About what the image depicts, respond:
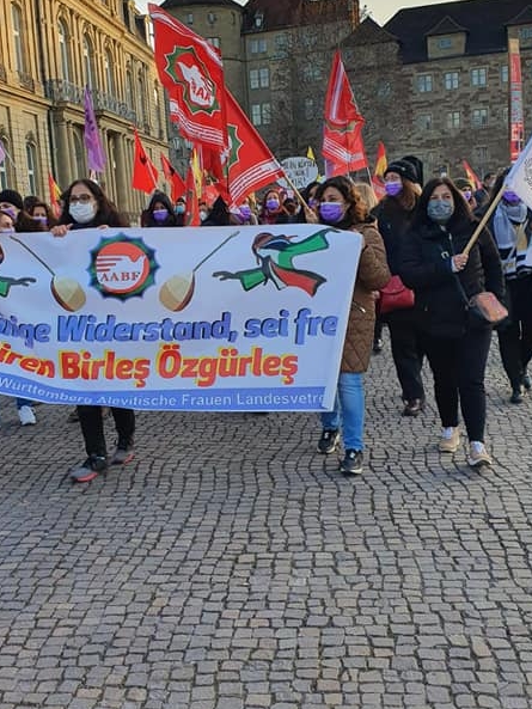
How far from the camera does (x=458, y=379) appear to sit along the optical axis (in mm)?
6283

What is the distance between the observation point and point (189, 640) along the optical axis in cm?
398

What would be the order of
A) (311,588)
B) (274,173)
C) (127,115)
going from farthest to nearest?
(127,115) > (274,173) > (311,588)

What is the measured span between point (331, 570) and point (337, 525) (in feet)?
2.12

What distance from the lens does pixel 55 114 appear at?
45.1 m

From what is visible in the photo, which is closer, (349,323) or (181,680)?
(181,680)

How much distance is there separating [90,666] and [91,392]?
273 cm

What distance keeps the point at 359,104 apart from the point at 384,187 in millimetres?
71538

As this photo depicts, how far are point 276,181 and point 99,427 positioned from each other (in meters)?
2.57

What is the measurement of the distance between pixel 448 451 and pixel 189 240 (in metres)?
2.37

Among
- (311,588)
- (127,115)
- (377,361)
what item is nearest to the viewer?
(311,588)

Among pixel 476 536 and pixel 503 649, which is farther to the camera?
pixel 476 536

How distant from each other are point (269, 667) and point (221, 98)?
619 centimetres

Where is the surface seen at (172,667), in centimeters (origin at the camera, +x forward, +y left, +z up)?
(376, 38, -126)

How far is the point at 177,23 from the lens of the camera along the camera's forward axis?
9.04m

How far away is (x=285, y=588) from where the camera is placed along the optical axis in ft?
14.6

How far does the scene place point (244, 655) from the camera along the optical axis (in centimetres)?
383

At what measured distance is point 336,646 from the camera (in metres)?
3.88

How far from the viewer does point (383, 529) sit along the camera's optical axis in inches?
204

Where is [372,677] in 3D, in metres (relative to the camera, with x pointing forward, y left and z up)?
(3.64, -0.41, -1.24)

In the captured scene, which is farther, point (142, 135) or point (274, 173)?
point (142, 135)

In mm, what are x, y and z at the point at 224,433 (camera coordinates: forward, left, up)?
(7576, 343, -643)

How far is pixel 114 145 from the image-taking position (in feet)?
179
